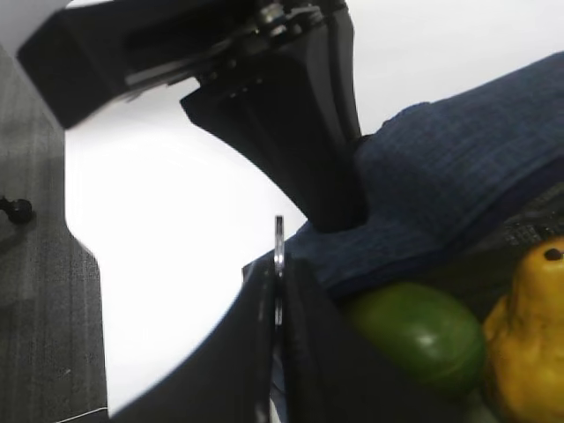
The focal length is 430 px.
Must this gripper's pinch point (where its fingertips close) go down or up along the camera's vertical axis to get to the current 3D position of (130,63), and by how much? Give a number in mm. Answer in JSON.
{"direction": "up", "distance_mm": 58}

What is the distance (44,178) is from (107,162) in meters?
1.263

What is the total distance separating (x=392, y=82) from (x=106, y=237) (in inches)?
13.03

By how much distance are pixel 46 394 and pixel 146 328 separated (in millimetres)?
948

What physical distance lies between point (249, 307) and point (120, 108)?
0.430 meters

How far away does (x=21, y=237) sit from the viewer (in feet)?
4.393

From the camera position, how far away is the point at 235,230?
35.7cm

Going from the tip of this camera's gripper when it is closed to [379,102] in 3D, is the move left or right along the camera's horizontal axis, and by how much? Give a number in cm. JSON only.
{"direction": "right", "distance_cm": 10.1}

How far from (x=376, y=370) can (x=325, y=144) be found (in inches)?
3.16

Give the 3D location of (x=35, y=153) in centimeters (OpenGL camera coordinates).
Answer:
(-90.1, 15.2, -158.3)

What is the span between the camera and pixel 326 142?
136 millimetres

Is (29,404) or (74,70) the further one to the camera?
(29,404)

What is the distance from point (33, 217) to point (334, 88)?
4.888 ft

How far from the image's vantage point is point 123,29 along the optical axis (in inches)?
4.14

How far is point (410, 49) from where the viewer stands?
0.514m

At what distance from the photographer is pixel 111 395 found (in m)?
0.280

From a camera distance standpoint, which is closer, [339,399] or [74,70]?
[339,399]

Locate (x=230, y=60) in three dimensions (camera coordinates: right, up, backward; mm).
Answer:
(-16, 41, -133)

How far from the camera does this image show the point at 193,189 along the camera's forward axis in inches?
15.27

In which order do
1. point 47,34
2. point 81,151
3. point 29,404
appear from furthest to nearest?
point 29,404
point 81,151
point 47,34

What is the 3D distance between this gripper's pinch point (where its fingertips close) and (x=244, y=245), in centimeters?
22.9

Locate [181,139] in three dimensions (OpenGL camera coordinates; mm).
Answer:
(-103, 56, -431)

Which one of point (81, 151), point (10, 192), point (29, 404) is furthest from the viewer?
point (10, 192)

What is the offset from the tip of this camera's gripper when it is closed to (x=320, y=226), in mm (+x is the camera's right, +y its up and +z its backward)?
(14, 15, -26)

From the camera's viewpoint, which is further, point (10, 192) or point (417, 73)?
point (10, 192)

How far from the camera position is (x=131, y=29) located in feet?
0.350

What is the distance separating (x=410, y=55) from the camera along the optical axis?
50.6 centimetres
